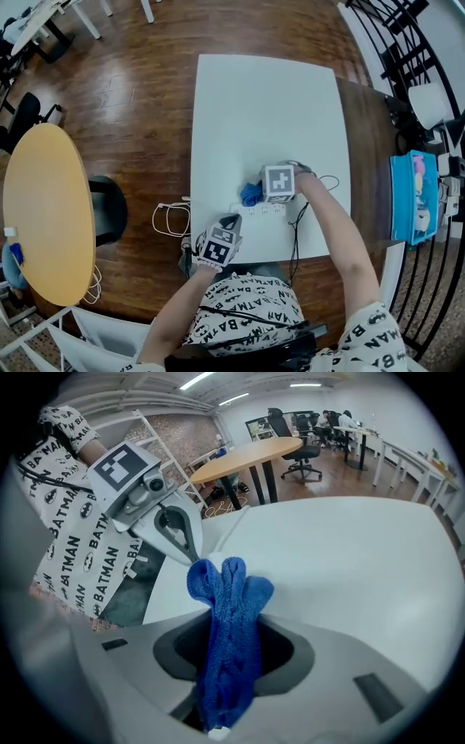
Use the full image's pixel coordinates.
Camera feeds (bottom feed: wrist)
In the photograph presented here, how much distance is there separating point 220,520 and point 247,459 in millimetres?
552

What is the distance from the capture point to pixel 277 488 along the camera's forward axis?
1.529 m

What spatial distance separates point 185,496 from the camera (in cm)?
14.4

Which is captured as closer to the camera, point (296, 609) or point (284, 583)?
point (296, 609)

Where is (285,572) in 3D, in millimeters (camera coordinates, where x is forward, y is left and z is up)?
(137, -69, -22)

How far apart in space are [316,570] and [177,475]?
2450 millimetres

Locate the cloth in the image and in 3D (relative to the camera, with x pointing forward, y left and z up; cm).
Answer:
(230, 611), at (8.3, 0.3, -4.6)

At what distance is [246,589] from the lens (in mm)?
100

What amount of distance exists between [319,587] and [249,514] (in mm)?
178

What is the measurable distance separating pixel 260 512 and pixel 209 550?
0.130 m

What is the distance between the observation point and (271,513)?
0.641 ft

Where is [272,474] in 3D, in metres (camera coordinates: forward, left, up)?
(0.745, -0.320, 0.665)

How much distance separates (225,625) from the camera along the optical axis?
2.99 inches

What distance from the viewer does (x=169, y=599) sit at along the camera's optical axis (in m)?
0.189

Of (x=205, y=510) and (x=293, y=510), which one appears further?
(x=205, y=510)

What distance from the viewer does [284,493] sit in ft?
4.580

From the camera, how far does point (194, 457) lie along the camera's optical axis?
209.9cm

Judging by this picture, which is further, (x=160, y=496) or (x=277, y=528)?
(x=277, y=528)
